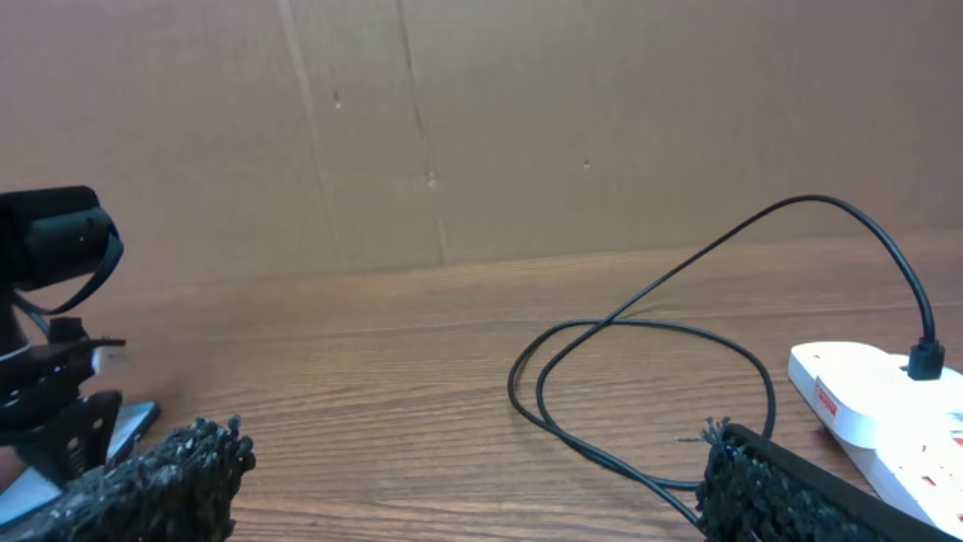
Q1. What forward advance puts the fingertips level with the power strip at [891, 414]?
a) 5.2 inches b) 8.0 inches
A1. a) 5.2 inches

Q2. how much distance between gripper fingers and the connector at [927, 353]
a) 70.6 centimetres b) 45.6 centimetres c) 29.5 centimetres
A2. c) 29.5 centimetres

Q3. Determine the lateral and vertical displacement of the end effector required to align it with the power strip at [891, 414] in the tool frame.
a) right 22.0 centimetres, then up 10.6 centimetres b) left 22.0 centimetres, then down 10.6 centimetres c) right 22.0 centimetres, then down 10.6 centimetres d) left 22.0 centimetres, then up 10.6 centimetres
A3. c) right 22.0 centimetres, then down 10.6 centimetres

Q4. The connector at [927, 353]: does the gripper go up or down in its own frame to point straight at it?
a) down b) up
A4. a) down

